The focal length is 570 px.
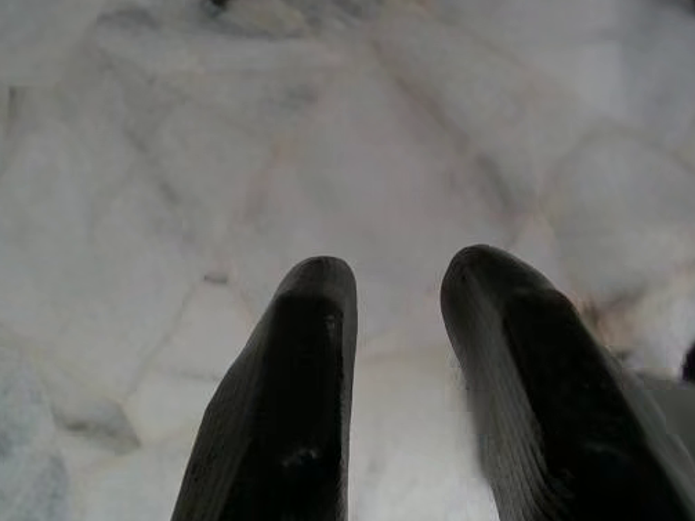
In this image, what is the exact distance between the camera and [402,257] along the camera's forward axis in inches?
27.76

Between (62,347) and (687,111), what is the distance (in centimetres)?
86.1

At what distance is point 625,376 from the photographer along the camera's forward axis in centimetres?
6.7

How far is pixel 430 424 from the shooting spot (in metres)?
0.687

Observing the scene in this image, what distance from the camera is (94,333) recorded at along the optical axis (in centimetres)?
75.6

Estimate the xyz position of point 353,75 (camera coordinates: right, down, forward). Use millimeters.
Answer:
(8, -244, 730)

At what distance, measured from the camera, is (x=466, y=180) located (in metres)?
0.701

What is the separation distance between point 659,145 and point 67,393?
823mm

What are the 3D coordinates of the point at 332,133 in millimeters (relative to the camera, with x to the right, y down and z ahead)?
(-19, -166, 727)

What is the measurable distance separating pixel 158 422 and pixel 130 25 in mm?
559

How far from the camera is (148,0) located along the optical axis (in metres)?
0.805

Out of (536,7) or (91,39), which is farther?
(91,39)

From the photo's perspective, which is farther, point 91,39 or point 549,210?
point 91,39

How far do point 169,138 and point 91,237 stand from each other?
6.72 inches

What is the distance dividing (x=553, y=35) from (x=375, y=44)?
23.3 centimetres

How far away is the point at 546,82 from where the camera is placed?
2.302ft

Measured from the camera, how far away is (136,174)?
771mm

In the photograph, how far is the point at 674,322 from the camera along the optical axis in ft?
2.165

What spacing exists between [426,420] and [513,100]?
416mm

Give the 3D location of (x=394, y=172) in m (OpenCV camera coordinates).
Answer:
(0.061, -0.113, 0.713)
